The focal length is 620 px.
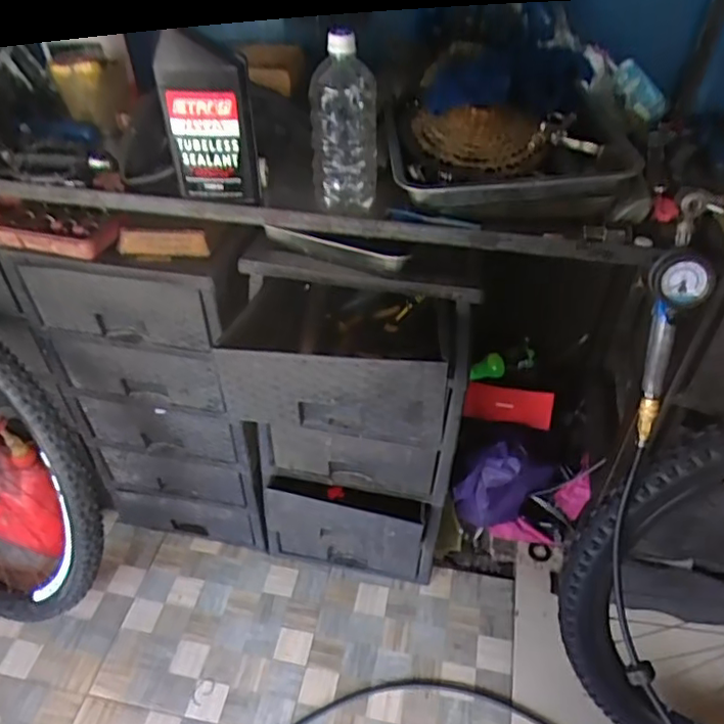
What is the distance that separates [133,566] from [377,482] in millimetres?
623

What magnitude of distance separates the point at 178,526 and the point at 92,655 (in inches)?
11.85

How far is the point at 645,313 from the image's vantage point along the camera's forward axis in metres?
1.219

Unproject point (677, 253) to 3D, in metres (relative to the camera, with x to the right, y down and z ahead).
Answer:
(0.345, -0.119, 0.679)

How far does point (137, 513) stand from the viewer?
140.7cm

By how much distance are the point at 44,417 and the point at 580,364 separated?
1075 millimetres

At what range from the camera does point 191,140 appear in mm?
766

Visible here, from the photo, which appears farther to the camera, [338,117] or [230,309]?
[230,309]

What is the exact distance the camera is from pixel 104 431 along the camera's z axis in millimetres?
1225

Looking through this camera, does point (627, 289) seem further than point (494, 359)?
No

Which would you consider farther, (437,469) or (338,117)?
(437,469)

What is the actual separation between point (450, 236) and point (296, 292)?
28.1 cm

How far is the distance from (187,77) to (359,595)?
1069 mm

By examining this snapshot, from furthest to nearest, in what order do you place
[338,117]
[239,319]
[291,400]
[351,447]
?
[351,447]
[239,319]
[291,400]
[338,117]

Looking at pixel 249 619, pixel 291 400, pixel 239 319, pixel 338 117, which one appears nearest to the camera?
pixel 338 117

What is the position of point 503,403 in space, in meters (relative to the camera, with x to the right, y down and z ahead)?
(0.292, 0.085, 1.281)

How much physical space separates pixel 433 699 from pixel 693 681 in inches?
17.78

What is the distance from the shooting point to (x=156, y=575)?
1355 millimetres

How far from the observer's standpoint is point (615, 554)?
35.62 inches

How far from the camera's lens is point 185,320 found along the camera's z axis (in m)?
0.971

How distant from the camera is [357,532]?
118.5 centimetres

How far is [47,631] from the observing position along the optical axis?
4.173ft

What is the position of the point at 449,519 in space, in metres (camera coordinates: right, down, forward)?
(0.188, 0.339, 1.334)
